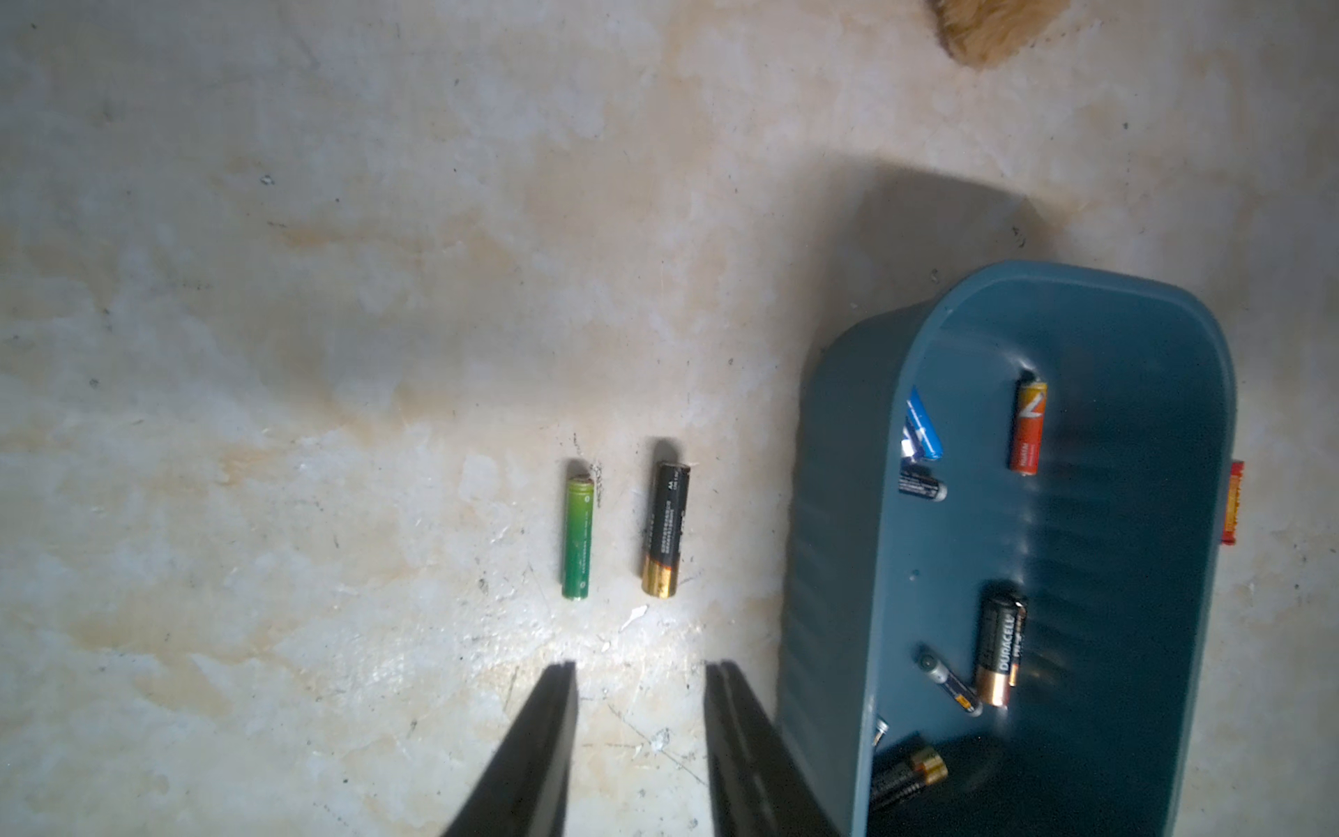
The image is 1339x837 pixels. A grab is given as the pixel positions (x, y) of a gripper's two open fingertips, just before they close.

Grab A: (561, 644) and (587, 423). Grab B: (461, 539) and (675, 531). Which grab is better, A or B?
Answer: A

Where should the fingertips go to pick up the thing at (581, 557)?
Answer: [[575, 430], [580, 636]]

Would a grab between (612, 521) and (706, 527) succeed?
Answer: Yes

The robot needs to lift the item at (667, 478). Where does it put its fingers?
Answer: [[620, 521], [700, 525]]

